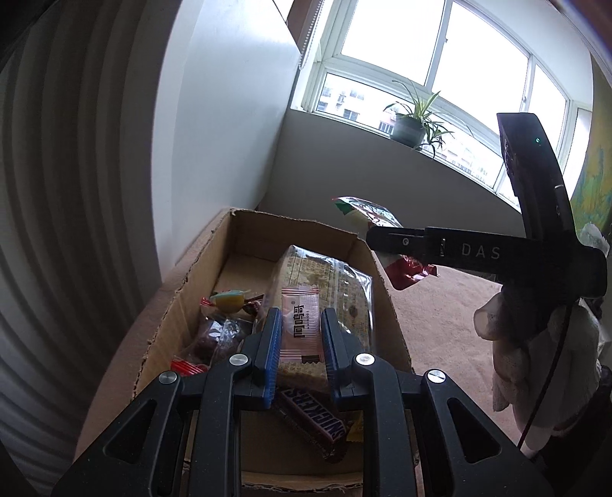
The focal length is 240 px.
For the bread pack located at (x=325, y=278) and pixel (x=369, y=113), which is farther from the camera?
Pixel (x=369, y=113) is farther.
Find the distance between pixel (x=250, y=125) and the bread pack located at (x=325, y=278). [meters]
Close to 0.372 metres.
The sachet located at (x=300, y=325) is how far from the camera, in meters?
Estimated at 0.121 metres.
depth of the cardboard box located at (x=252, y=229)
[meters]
It's 0.283 metres away.
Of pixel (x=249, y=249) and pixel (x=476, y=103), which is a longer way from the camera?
Farther: pixel (x=476, y=103)
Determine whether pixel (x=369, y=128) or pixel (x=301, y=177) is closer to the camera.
Pixel (x=301, y=177) is in front.
